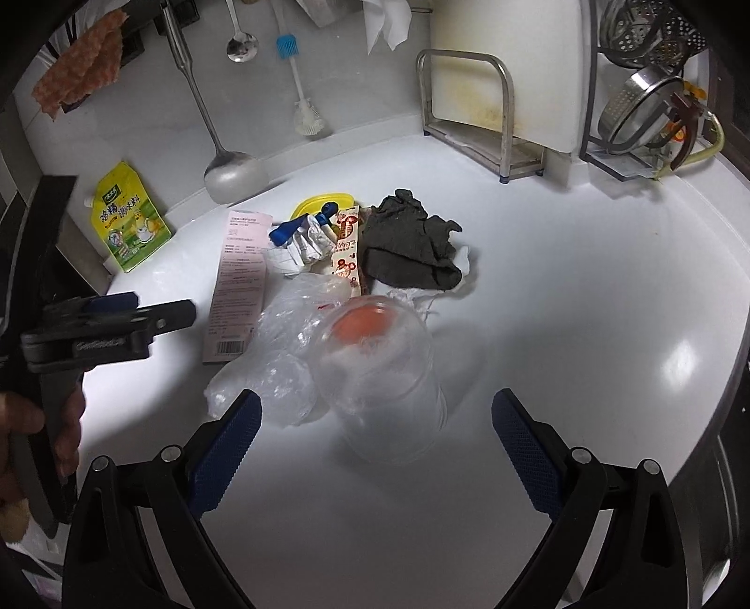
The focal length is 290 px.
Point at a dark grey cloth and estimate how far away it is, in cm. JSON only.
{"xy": [408, 244], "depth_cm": 20.7}
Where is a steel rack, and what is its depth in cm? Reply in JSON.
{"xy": [507, 129], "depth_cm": 25.3}
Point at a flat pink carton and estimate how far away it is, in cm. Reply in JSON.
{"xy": [239, 291], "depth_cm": 26.2}
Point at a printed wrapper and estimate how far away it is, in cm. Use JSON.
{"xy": [347, 248], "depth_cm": 22.6}
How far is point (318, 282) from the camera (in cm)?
21.8
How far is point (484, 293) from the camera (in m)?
0.22
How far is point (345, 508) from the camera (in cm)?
15.0
